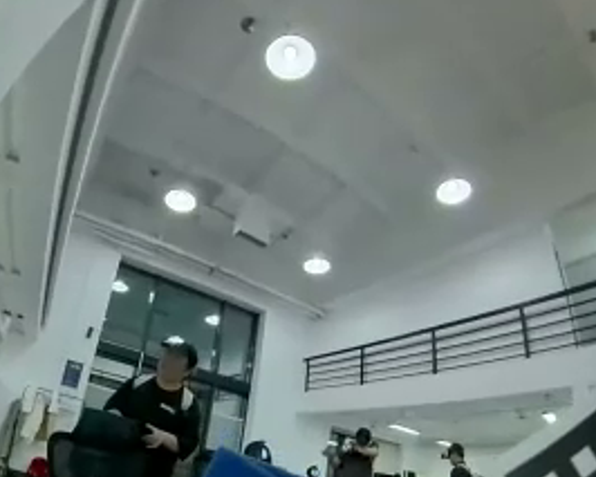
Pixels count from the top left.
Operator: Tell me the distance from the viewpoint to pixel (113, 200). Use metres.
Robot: 6.461 metres
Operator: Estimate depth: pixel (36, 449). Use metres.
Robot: 3.352 metres
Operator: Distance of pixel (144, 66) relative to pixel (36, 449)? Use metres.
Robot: 6.233 metres
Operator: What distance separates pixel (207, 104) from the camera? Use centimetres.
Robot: 546.8 centimetres
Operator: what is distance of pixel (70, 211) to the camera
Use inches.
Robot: 92.8 inches
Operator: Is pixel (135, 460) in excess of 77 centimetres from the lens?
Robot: yes
